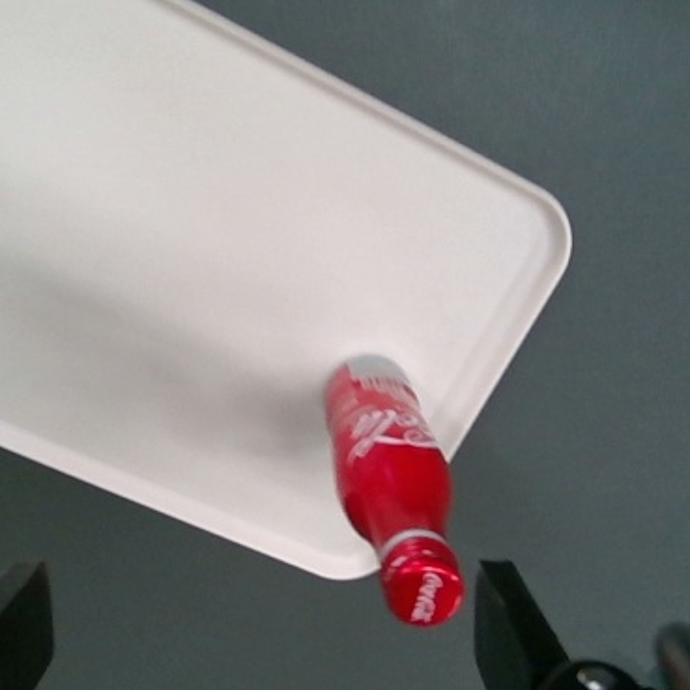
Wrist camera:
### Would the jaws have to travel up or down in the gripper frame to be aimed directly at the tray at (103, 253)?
up

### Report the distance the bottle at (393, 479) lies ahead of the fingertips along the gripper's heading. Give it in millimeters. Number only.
110

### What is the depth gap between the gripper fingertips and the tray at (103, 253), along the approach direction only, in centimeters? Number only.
20.2

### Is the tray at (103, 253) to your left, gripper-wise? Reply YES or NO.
YES.

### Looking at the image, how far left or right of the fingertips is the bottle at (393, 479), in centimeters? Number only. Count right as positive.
+4.4

